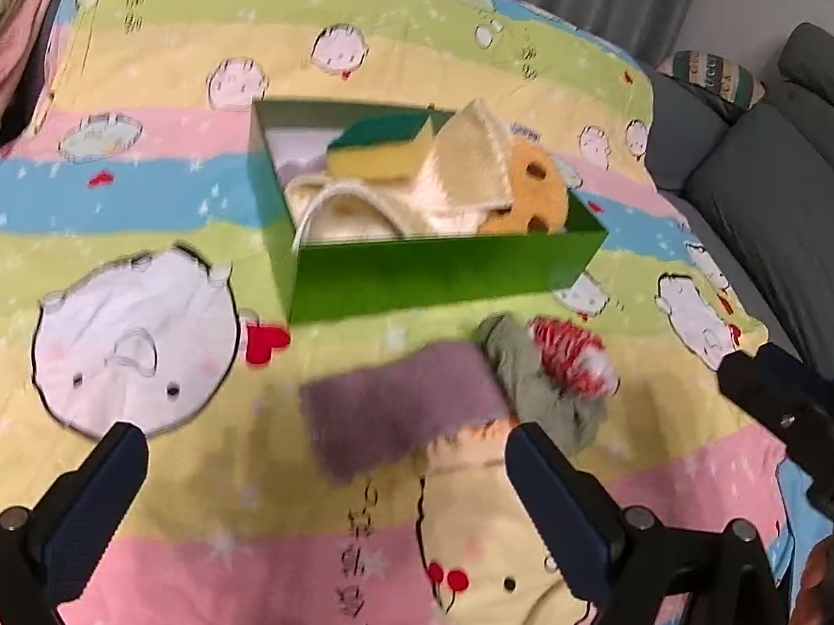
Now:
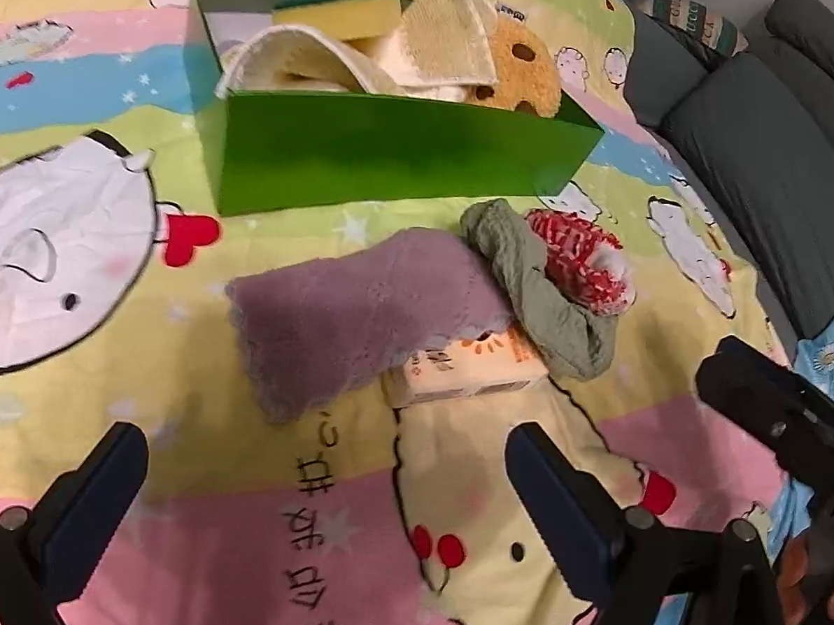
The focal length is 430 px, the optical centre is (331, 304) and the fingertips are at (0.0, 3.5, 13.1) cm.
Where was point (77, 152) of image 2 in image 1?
[166, 263]
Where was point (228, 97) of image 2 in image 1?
[299, 251]
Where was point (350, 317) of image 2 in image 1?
[389, 411]
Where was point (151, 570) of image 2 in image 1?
[236, 587]
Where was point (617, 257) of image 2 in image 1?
[598, 359]
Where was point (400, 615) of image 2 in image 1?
[417, 623]
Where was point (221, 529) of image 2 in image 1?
[290, 560]
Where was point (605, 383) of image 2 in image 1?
[592, 454]
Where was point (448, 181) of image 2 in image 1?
[473, 287]
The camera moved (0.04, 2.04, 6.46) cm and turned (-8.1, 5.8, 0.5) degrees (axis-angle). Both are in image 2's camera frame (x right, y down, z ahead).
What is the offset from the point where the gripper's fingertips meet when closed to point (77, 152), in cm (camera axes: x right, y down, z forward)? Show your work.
Match in image 1: (166, 263)
Lens distortion: too large to triangulate
Depth ≈ 20.9 cm
Right of the camera ≈ -15.0 cm
Down from the camera ≈ -9.0 cm
Offset = (right, down, depth) - fingertips = (-15.0, -9.0, 20.9) - (0.0, 3.5, 13.1) = (-15.0, -12.5, 7.8) cm
Between the fingers? no
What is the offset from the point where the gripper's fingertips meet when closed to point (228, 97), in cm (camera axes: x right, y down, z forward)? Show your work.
Match in image 1: (299, 251)
Lens distortion: too large to triangulate
Depth ≈ 15.2 cm
Right of the camera ≈ -4.1 cm
Down from the camera ≈ -8.2 cm
Offset = (right, down, depth) - fingertips = (-4.1, -8.2, 15.2) - (0.0, 3.5, 13.1) = (-4.1, -11.7, 2.1) cm
Between the fingers? no
